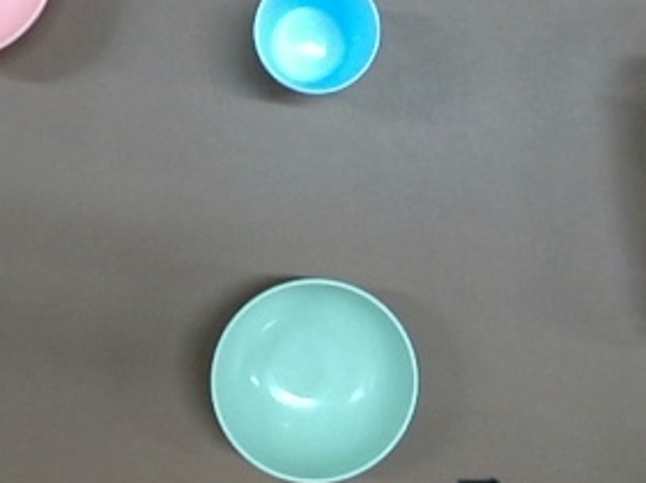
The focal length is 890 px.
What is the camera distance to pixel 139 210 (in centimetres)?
62.0

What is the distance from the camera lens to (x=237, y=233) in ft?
2.060

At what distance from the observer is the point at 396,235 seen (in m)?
0.637

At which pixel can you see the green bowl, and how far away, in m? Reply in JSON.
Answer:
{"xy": [316, 380], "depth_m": 0.635}

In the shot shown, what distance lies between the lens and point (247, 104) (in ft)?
2.028

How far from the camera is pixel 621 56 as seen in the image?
63.4cm

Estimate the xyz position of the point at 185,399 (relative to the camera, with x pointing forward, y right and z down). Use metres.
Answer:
(0.637, -0.099, 0.111)

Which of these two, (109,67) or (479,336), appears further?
(479,336)

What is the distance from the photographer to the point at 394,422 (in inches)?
24.64

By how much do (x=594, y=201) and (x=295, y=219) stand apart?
8.34 inches

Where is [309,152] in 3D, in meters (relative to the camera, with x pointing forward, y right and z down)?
(0.625, -0.010, -0.063)

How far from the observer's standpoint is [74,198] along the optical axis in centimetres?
61.5

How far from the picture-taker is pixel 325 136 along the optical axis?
62.5cm

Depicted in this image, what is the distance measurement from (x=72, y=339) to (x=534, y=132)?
0.357 meters

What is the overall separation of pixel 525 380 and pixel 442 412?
0.063 m

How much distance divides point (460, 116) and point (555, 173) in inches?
3.08

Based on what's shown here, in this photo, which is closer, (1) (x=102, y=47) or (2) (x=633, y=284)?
(1) (x=102, y=47)
